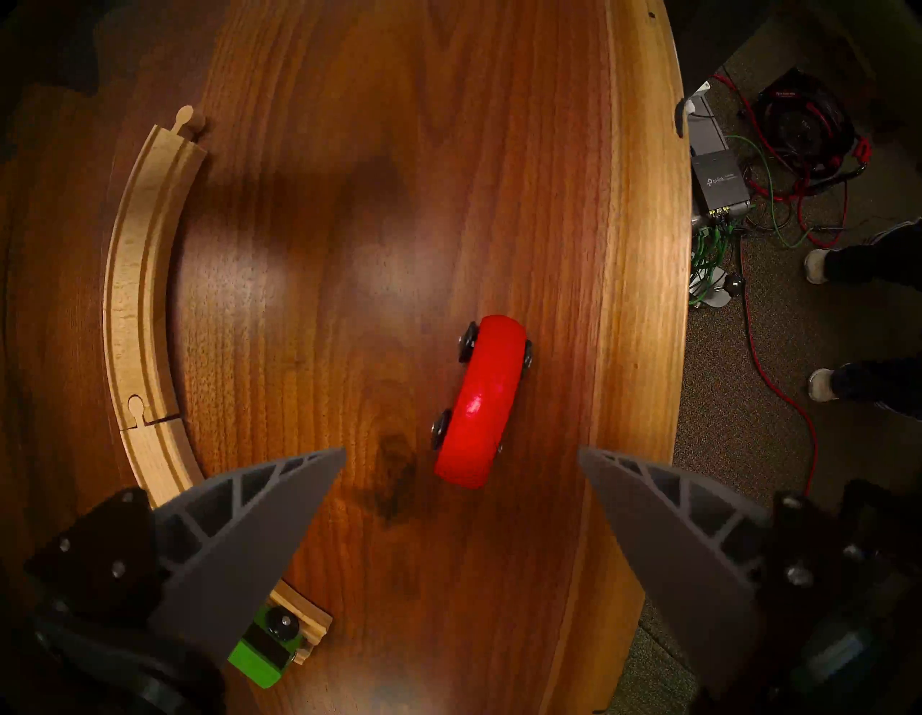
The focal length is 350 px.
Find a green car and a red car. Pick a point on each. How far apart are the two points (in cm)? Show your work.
Green car: pixel (261, 654), depth ~ 13.8 cm
Red car: pixel (479, 400), depth ~ 13.4 cm
Difference in the image plane ~ 16.4 cm
Depth difference = 13.8 - 13.4 = 0.4 cm
Straight-line distance = sqrt(difference in the image plane**2 + depth difference**2) = sqrt(16.4**2 + 0.4**2) = 16.4 cm
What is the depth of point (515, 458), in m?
0.173
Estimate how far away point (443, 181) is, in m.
0.162
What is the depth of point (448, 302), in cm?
16.7
